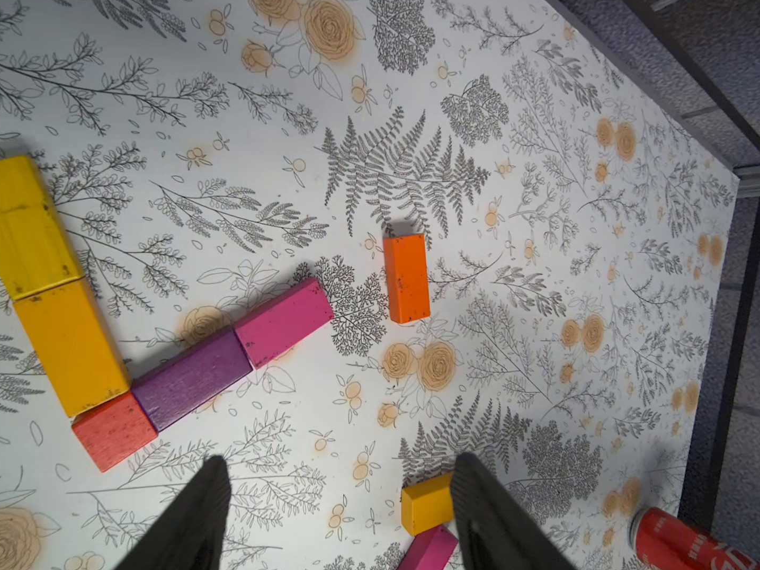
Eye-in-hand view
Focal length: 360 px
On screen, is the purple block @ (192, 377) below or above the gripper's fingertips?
Above.

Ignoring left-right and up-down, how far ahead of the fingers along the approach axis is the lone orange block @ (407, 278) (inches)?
6.7 inches.

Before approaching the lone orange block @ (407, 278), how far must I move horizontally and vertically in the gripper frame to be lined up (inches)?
Right: 2.0 inches / down: 1.5 inches.

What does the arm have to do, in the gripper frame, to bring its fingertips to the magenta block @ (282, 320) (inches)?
Left: 1.4 inches / down: 1.6 inches / forward: 4.9 inches.

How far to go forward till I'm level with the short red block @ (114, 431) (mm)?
70 millimeters.

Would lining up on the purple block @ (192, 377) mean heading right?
No.

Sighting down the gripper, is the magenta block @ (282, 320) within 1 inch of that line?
No.

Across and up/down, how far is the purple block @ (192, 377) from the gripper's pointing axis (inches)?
Left: 3.3 inches / down: 2.2 inches.

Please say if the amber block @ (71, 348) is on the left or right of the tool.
Left.

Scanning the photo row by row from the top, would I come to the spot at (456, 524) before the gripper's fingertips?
No.

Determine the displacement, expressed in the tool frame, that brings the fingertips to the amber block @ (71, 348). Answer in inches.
Left: 5.2 inches / down: 1.0 inches / forward: 3.2 inches.

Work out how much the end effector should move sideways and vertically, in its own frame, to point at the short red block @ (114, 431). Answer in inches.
Left: 4.6 inches / down: 2.7 inches.

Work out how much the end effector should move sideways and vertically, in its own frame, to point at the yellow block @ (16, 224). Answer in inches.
Left: 5.9 inches / up: 1.2 inches.

